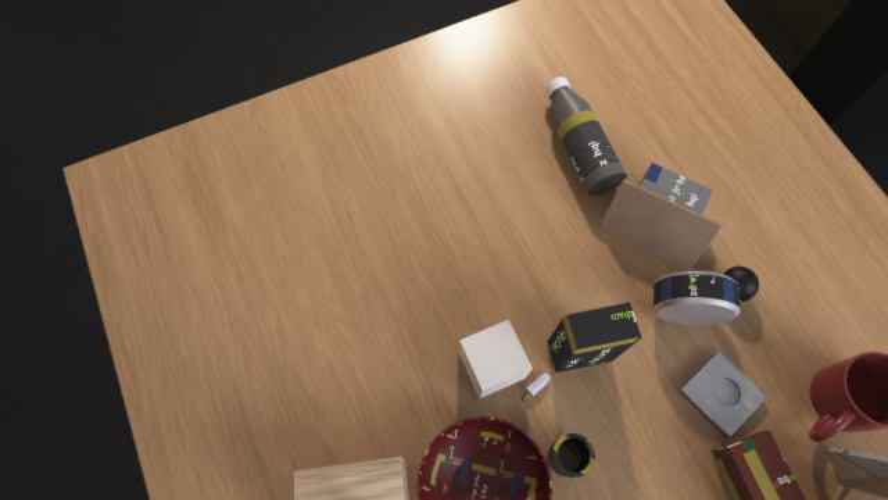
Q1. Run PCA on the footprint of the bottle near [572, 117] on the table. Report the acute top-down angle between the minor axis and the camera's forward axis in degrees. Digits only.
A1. 70

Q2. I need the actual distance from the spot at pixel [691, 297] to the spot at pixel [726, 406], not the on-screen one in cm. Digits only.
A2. 13.2

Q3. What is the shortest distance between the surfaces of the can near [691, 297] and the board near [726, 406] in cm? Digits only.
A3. 2.9

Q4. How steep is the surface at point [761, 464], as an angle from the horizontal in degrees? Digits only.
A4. 0

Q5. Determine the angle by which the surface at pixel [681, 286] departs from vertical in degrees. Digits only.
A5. 51

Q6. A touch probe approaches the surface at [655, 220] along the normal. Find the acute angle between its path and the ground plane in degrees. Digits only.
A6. 29

